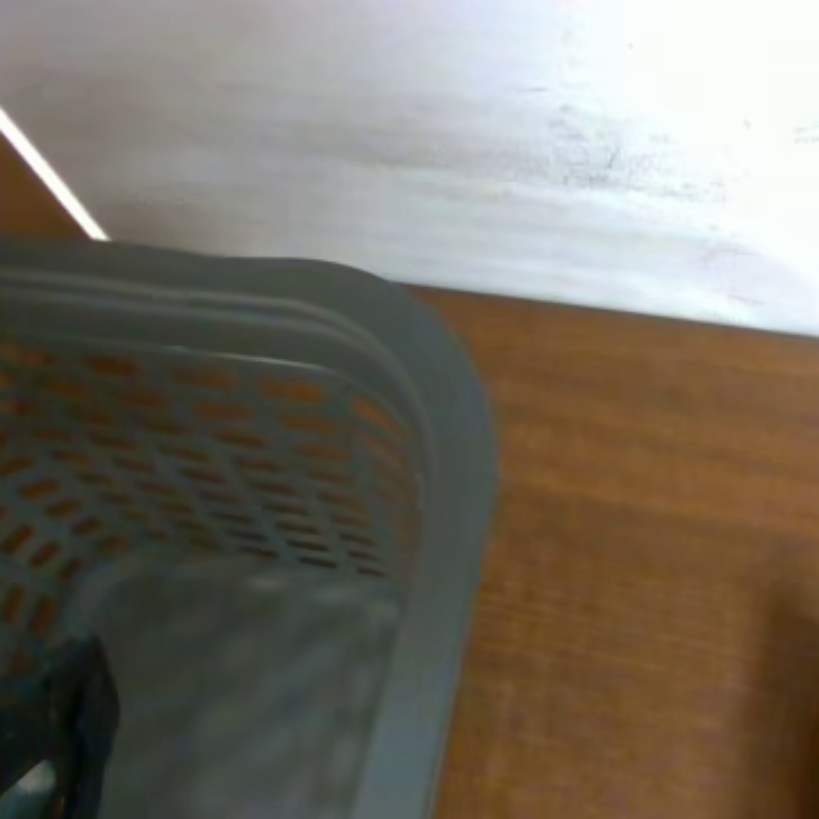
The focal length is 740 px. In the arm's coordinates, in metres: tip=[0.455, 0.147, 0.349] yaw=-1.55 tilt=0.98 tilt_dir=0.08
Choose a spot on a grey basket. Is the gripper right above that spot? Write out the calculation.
Grey basket: at (144, 444)
Spot straight below the gripper: (531, 793)
Offset right in the image ~ -0.164 m
Offset up in the image ~ 0.129 m
Image right, in the arm's axes = (cos(yaw), sin(yaw)) = (cos(-1.55), sin(-1.55)) = (0.021, -1.000)
Image up, in the arm's axes = (-sin(yaw), cos(yaw)) = (1.000, 0.021)
Move = offset right * image right + offset up * image up = -0.164 * (0.021, -1.000) + 0.129 * (1.000, 0.021) = (0.126, 0.167) m
New position = tip + move = (0.455, 0.147) + (0.126, 0.167) = (0.581, 0.314) m
Distance to move = sqrt(0.126**2 + 0.167**2) = 0.209 m
Lined up (within 0.02 m)? 0.209 >= 0.02, so no
